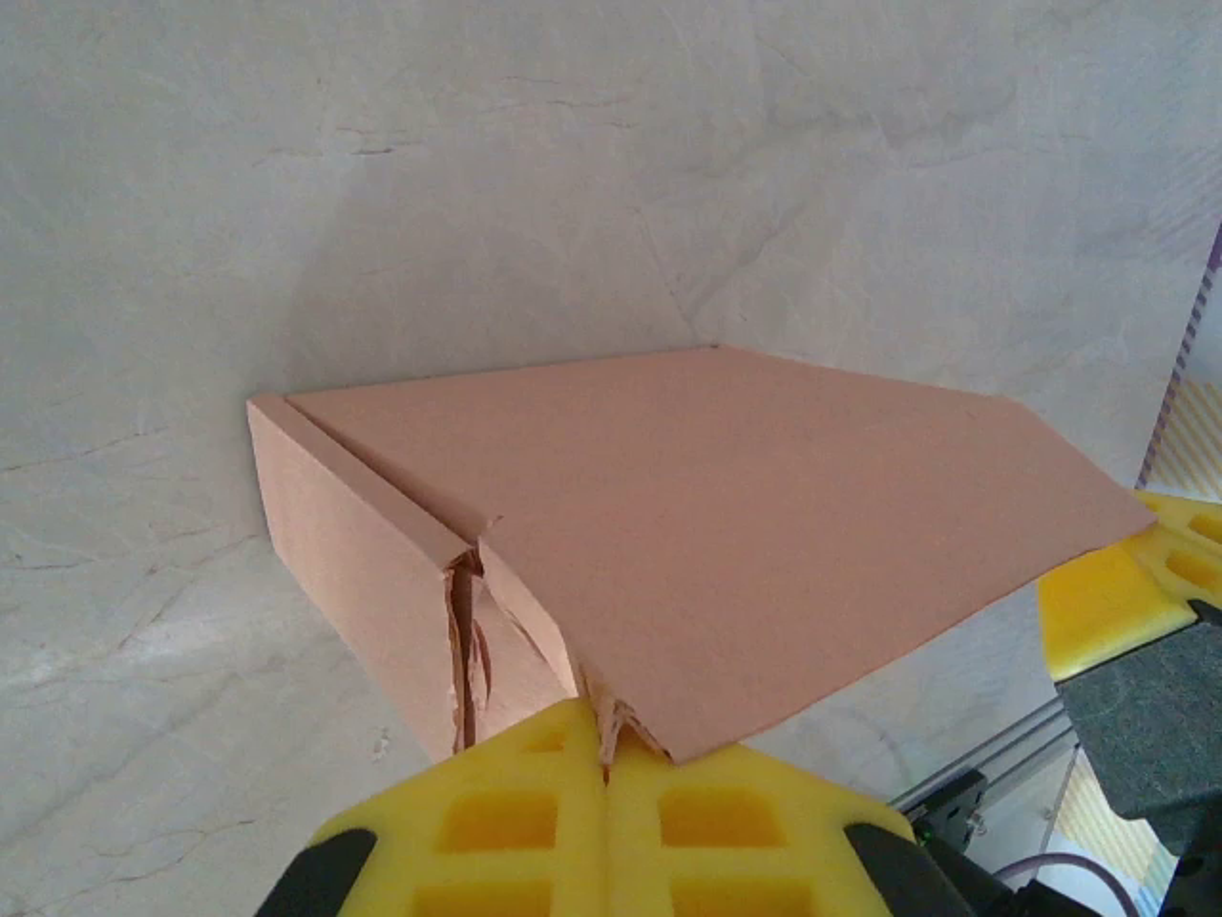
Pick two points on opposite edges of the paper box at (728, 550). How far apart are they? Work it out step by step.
True span: about 18.1 cm
Edge pixels: (310, 595), (1142, 507)
Span in pixels = sqrt((1142 - 310)^2 + (595 - 507)^2) = 837 px
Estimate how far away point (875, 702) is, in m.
0.413
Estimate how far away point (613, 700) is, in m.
0.082
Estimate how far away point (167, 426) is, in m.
0.166
